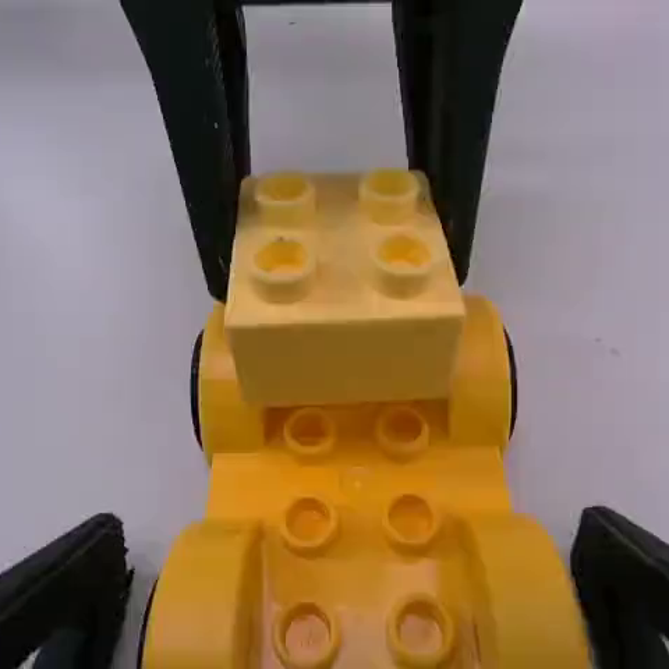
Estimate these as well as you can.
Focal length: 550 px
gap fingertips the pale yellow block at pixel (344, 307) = 0.045 meters
